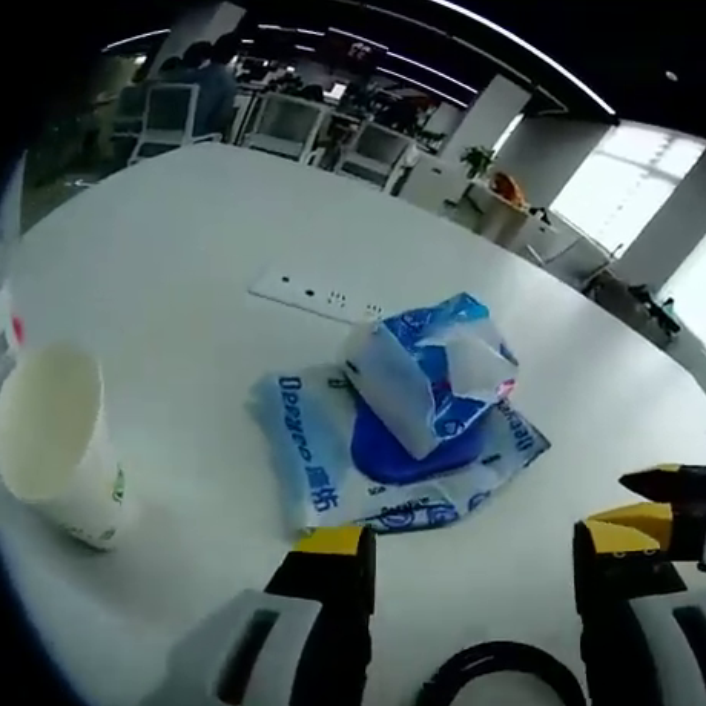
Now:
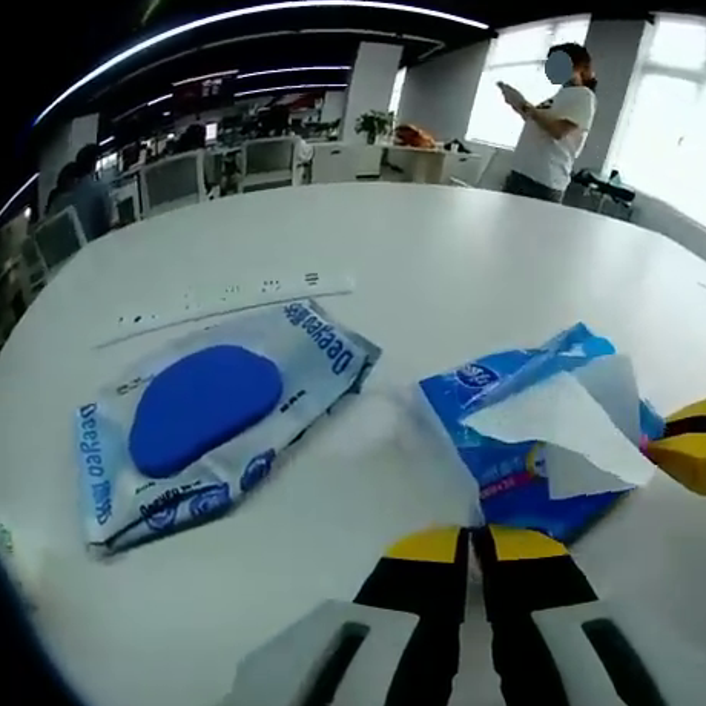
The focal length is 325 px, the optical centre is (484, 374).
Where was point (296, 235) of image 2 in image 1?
[438, 243]
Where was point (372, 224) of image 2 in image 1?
[489, 263]
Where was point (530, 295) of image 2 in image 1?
[588, 362]
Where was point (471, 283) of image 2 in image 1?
[555, 338]
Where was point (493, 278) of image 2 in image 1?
[568, 341]
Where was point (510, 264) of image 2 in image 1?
[578, 336]
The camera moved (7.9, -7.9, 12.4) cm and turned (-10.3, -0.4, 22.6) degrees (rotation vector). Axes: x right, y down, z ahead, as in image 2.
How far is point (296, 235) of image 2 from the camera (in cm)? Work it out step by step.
Match in image 1: (438, 243)
Lens distortion: too large to triangulate
Estimated depth ≈ 35.8 cm
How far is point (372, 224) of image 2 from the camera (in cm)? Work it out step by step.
Match in image 1: (489, 263)
Lens distortion: too large to triangulate
Estimated depth ≈ 42.8 cm
